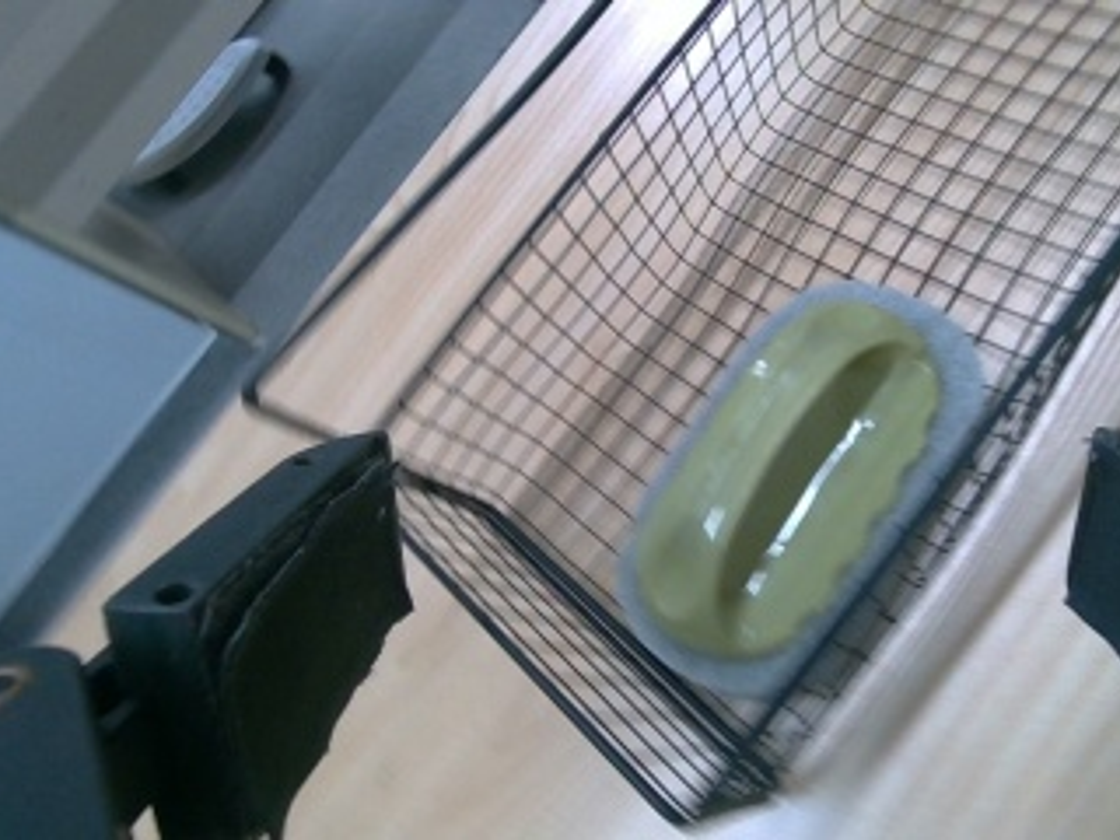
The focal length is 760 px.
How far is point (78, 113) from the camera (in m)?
1.039
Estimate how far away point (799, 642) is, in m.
0.207
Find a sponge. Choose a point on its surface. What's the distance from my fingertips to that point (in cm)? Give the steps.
Where the fingertips would meet: pixel (720, 463), depth ≈ 11.2 cm
Sponge: pixel (806, 463), depth ≈ 21.2 cm
Ahead = object depth - fingertip depth = 21.2 - 11.2 = 10.0 cm
Right of the fingertips ≈ 3.4 cm
Down from the fingertips ≈ 0.6 cm
Total distance = √(ahead² + right² + down²) = √(10.0² + 3.4² + 0.6²) = 10.6 cm
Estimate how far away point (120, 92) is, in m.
1.062
